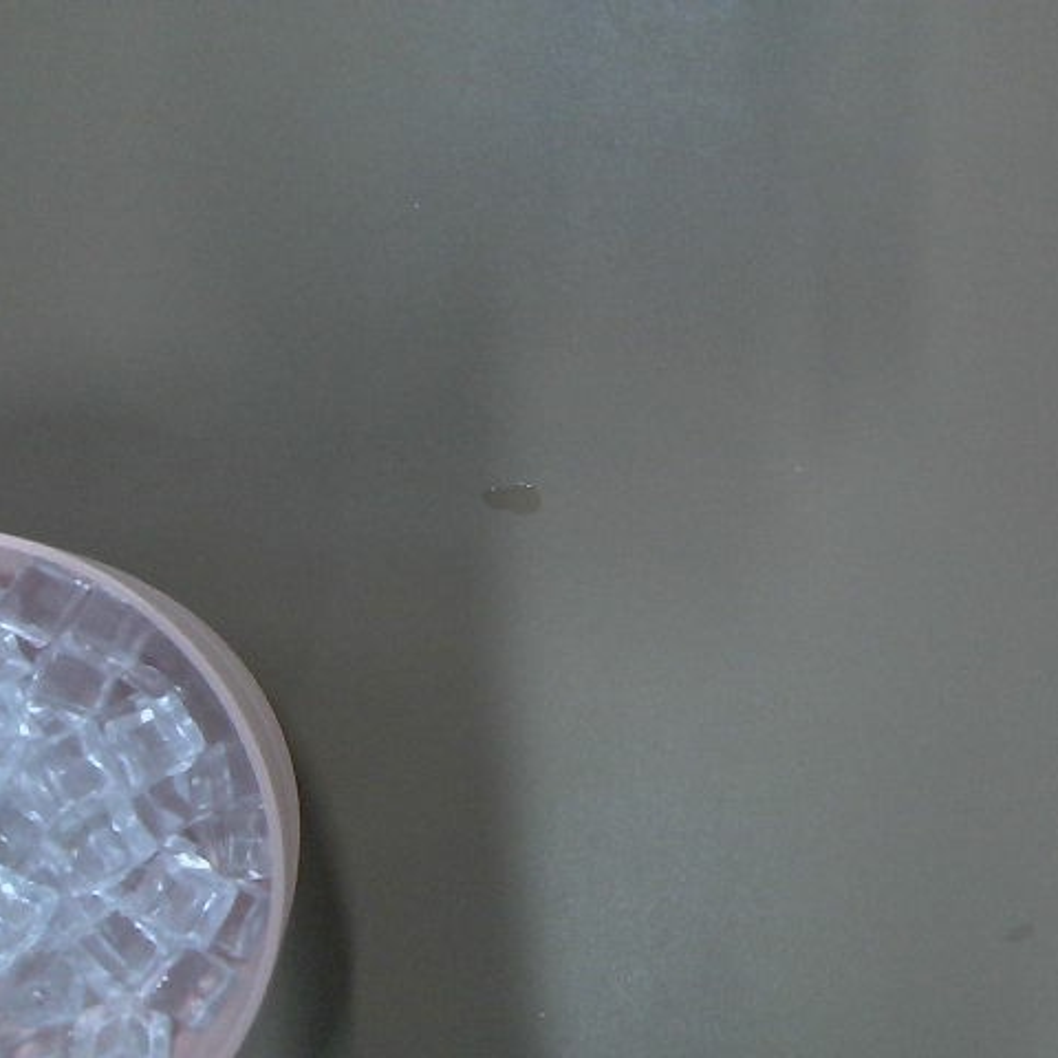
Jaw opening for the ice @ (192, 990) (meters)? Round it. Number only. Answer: 0.02
